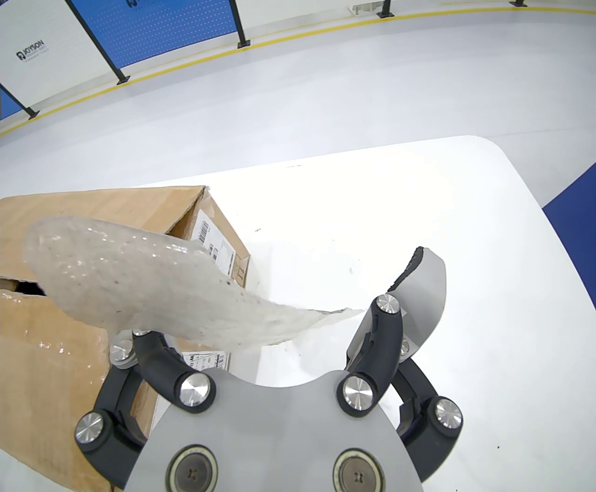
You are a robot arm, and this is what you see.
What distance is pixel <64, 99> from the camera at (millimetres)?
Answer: 2527
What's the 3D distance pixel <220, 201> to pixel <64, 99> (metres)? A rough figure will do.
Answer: 3.61
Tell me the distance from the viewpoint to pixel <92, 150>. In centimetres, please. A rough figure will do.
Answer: 185
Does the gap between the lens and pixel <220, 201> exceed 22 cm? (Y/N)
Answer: Y
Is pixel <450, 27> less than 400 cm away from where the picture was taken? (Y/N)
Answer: Y
